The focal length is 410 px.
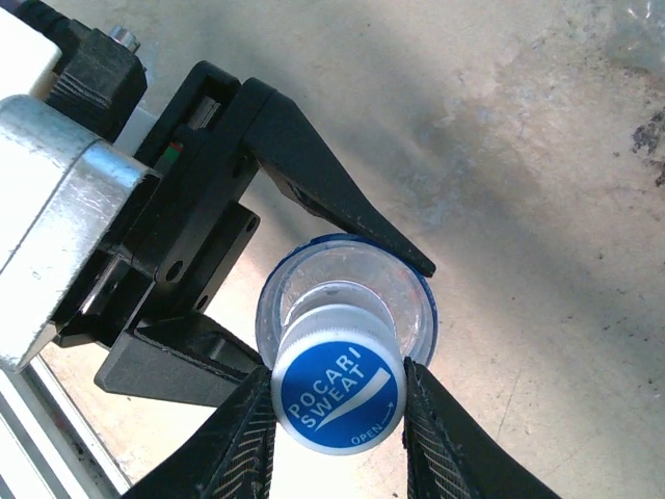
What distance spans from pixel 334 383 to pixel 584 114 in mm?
258

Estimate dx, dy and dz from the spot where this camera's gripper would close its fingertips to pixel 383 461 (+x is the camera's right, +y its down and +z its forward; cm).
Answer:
(2.9, 9.5, 14.6)

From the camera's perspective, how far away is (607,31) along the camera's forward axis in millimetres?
260

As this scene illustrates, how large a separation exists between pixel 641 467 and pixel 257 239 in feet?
0.858

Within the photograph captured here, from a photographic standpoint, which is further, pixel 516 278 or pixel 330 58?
pixel 330 58

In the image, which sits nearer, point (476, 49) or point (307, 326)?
point (307, 326)

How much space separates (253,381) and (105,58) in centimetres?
6.8

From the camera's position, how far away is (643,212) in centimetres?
24.5

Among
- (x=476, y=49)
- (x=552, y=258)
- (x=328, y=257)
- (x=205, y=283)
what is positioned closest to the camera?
(x=328, y=257)

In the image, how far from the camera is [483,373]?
24.3cm

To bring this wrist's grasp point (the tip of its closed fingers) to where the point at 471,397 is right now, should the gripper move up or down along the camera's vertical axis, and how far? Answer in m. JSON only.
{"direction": "down", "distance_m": 0.057}

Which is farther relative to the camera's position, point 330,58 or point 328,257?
point 330,58

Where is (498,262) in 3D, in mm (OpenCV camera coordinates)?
(102, 9, 250)

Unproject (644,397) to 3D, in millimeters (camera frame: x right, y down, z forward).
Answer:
(180, 87, 233)

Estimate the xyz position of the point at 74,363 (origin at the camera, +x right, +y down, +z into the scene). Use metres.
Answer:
(-0.171, 0.077, 0.267)

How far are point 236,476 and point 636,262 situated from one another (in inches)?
10.49

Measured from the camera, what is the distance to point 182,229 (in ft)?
0.425

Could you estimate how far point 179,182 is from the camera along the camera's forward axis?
13.1cm

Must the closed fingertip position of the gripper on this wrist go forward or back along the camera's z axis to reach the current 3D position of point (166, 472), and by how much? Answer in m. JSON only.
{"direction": "back", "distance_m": 0.041}

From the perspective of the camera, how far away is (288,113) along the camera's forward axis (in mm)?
134

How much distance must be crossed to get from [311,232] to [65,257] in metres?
0.198

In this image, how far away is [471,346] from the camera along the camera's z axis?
0.245 meters

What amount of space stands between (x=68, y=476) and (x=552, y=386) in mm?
309

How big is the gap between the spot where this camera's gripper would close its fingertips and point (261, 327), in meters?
0.046

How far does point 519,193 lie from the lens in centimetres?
25.3

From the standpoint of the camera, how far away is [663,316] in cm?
23.7

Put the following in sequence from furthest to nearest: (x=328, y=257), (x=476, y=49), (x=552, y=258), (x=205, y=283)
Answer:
(x=476, y=49) > (x=552, y=258) > (x=205, y=283) > (x=328, y=257)
